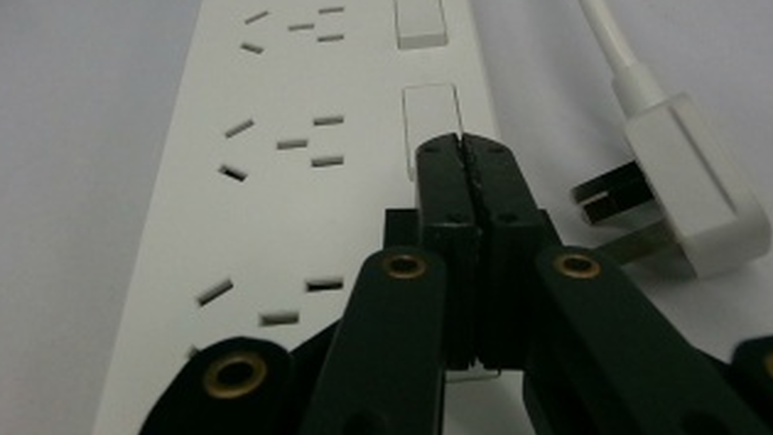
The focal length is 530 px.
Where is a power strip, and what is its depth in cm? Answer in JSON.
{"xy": [332, 74], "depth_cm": 14.4}
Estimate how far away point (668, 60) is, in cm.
17.2
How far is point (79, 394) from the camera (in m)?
0.123
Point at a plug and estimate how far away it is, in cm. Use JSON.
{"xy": [683, 173], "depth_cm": 10.9}
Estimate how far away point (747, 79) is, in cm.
16.5
